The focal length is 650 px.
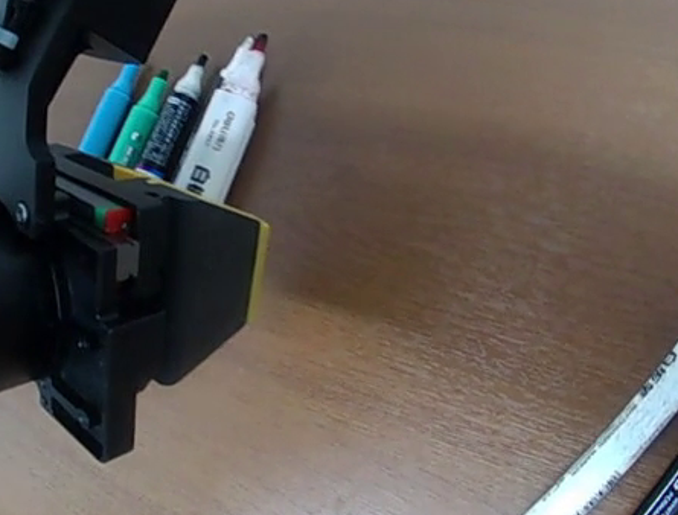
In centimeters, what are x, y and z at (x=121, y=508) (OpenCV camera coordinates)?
(-10.0, 11.8, 27.3)

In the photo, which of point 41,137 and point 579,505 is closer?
point 41,137

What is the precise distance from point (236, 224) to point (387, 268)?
8.4 cm

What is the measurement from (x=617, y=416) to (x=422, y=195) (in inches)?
4.45

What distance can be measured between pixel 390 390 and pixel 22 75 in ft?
0.546

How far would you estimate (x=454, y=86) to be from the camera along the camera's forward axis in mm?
259

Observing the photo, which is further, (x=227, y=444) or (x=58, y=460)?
(x=58, y=460)

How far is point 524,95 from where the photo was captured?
24.4 centimetres

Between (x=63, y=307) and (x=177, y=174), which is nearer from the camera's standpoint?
(x=63, y=307)

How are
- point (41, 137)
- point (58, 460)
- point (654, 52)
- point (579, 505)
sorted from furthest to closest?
point (58, 460), point (654, 52), point (579, 505), point (41, 137)

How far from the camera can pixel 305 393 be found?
0.251 m

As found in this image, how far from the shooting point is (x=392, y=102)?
270 mm

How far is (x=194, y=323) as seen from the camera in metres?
0.175

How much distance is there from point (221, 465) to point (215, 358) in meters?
0.046

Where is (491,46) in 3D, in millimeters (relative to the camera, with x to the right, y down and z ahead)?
(67, -88, 256)

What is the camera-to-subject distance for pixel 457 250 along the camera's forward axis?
24.0cm

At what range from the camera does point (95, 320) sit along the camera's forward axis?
0.146 metres

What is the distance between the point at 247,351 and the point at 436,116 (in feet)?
0.412

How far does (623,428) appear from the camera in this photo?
183mm

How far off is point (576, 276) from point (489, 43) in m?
0.106

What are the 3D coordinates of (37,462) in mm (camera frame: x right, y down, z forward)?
(-159, 111, 305)

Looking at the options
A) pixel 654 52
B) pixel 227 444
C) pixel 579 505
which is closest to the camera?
pixel 579 505

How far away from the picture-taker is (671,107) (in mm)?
215
